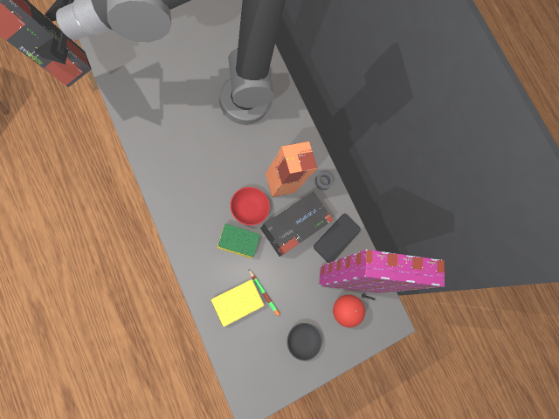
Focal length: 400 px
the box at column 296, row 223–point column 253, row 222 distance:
11.4 centimetres
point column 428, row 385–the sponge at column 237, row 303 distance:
121.9 centimetres
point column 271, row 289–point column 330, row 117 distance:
93.6 centimetres
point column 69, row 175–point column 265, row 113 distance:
96.1 centimetres
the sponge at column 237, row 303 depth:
97.9 centimetres
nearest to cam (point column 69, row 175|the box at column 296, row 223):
the box at column 296, row 223
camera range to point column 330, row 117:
171.0 centimetres
